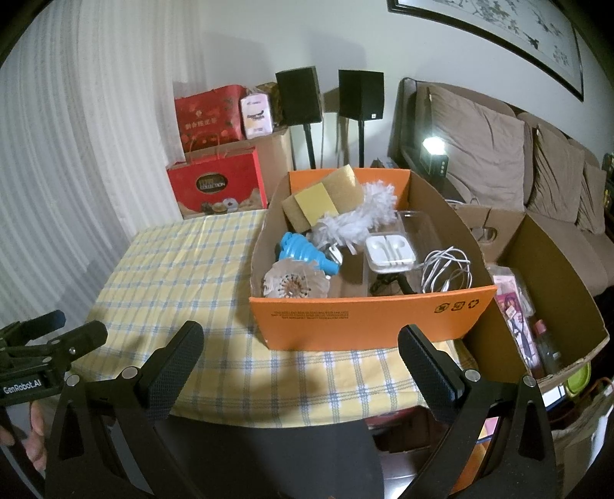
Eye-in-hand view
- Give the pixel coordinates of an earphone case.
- (390, 250)
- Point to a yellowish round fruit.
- Yellowish round fruit not visible
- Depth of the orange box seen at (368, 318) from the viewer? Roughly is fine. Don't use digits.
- Eight inches
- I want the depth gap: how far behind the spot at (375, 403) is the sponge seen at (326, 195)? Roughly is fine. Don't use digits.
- Six inches
